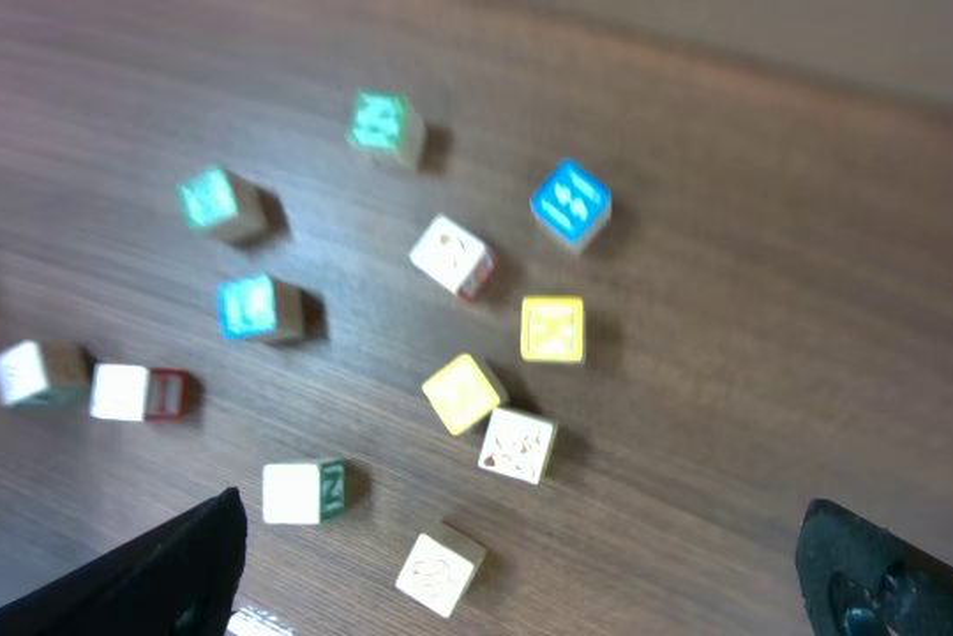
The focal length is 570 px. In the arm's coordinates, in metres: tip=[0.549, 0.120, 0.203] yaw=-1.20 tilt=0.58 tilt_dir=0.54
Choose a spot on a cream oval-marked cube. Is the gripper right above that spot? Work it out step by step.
Cream oval-marked cube: pixel (517, 444)
Where the gripper would land: (569, 440)
Offset right in the image ≈ -0.024 m
Offset up in the image ≈ 0.000 m
Image right, in the arm's axes = (cos(yaw), sin(yaw)) = (cos(-1.20), sin(-1.20)) = (0.362, -0.932)
Image up, in the arm's axes = (-sin(yaw), cos(yaw)) = (0.932, 0.362)
Move = offset right × image right + offset up × image up = -0.024 × (0.362, -0.932) + 0.000 × (0.932, 0.362) = (-0.009, 0.022) m
Target = tip + move = (0.549, 0.120) + (-0.009, 0.022) = (0.540, 0.142) m
Distance to move = √((-0.009)² + 0.022²) = 0.024 m
Lined up (within 0.02 m)? 0.024 ≥ 0.02, so no
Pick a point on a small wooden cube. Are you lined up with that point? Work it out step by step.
Small wooden cube: pixel (447, 555)
Where the gripper would land: (569, 440)
Offset right in the image ≈ -0.059 m
Offset up in the image ≈ -0.054 m
Image right, in the arm's axes = (cos(yaw), sin(yaw)) = (cos(-1.20), sin(-1.20)) = (0.362, -0.932)
Image up, in the arm's axes = (-sin(yaw), cos(yaw)) = (0.932, 0.362)
Move = offset right × image right + offset up × image up = -0.059 × (0.362, -0.932) + (-0.054) × (0.932, 0.362) = (-0.072, 0.035) m
Target = tip + move = (0.549, 0.120) + (-0.072, 0.035) = (0.477, 0.155) m
Distance to move = √((-0.072)² + 0.035²) = 0.080 m
Lined up (within 0.02 m)? 0.080 ≥ 0.02, so no
